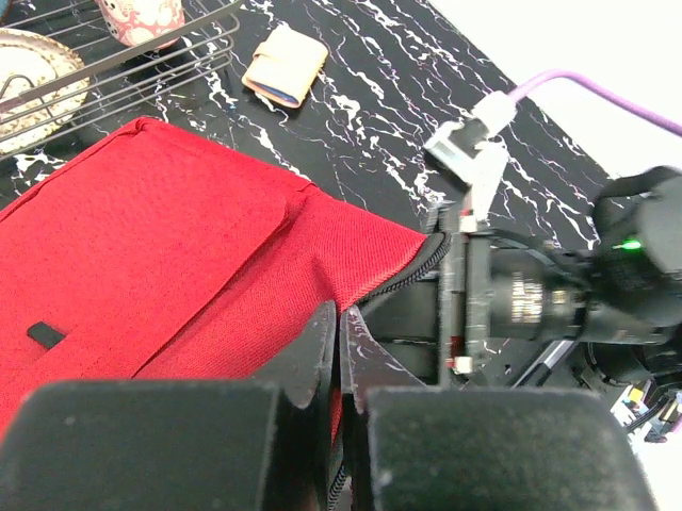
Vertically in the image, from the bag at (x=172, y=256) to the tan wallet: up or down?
up
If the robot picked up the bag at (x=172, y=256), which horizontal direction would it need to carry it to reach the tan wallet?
right
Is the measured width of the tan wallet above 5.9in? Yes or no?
no
